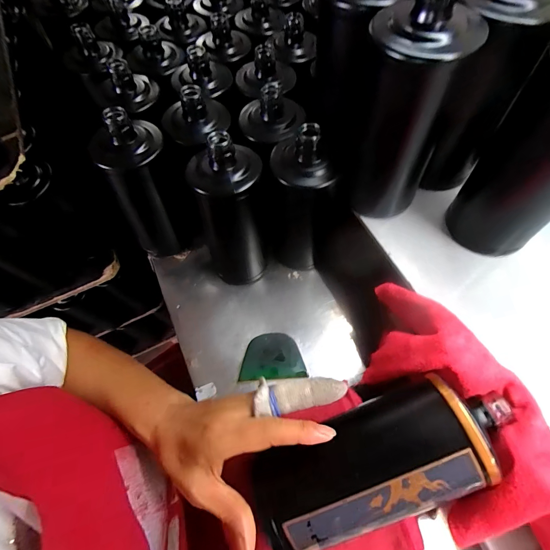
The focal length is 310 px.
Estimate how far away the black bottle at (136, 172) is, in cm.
40.1
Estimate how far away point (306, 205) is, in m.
0.35
